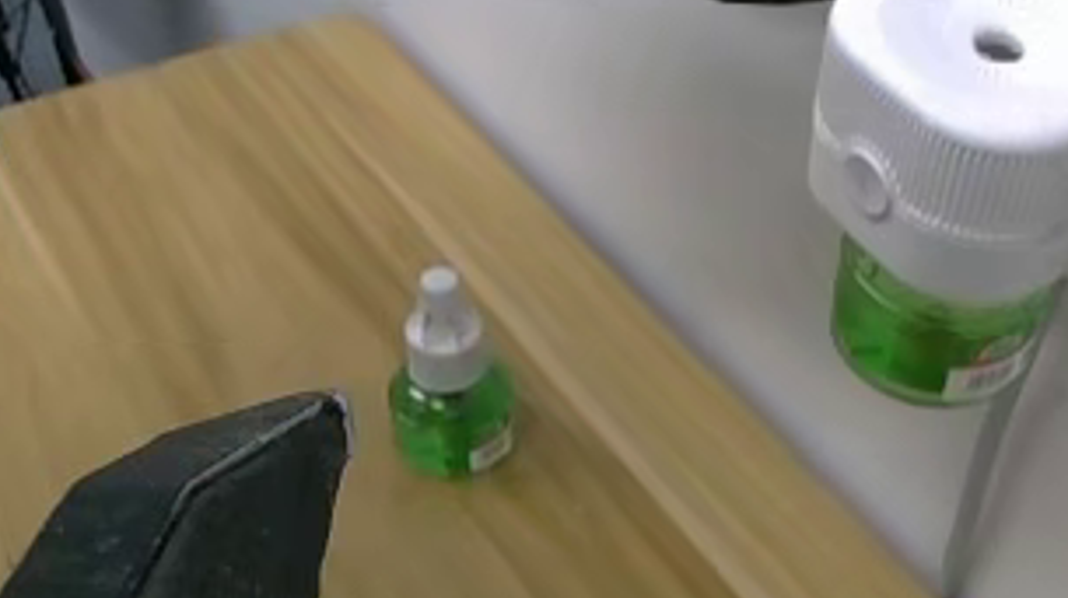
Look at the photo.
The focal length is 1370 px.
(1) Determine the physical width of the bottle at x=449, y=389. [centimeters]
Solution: Looks like 3.7 centimeters.
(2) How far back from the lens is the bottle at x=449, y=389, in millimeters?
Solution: Approximately 461 millimeters.
